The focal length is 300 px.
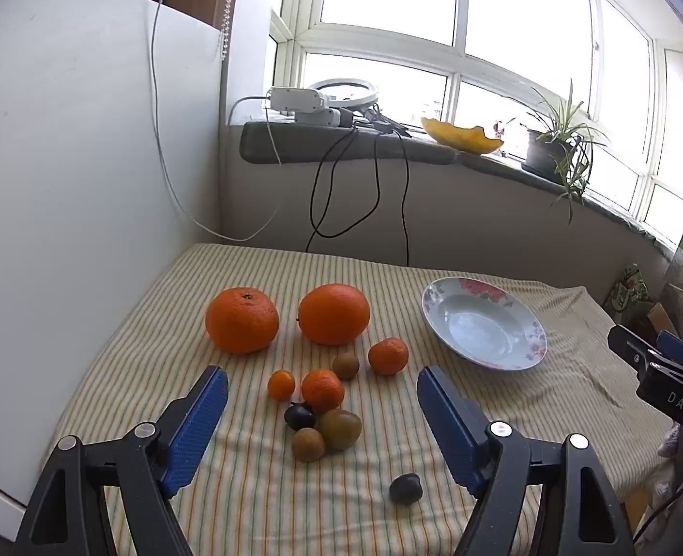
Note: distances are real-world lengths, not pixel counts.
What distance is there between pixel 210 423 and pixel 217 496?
0.419ft

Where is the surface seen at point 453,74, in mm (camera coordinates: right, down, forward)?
(507, -897, 1023)

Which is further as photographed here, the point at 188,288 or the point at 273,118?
the point at 273,118

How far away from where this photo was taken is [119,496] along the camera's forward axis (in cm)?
12.5

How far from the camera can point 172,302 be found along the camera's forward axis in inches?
12.76

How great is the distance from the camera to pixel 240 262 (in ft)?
1.385

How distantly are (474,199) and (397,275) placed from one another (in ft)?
0.917

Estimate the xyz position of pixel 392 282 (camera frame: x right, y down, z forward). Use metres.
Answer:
(0.074, 0.006, 0.431)

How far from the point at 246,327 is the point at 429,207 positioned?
45.3cm

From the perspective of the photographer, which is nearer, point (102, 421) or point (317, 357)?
point (102, 421)

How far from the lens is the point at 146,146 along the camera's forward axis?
284mm

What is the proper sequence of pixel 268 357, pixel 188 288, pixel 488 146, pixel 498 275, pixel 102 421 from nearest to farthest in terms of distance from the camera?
pixel 102 421 < pixel 268 357 < pixel 188 288 < pixel 488 146 < pixel 498 275

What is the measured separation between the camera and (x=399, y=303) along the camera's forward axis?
0.388m

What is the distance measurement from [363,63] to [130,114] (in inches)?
45.26

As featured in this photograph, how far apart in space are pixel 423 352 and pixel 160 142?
1.390 ft

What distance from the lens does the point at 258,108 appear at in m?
0.579

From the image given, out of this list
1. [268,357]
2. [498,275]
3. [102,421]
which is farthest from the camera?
[498,275]

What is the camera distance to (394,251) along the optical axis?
2.051ft

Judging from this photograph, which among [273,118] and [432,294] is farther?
[273,118]

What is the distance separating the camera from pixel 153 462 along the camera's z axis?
5.6cm

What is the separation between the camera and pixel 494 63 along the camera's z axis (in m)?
0.965

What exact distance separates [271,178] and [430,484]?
54.3 centimetres

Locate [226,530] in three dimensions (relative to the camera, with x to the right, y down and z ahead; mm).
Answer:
(-73, 166, 132)
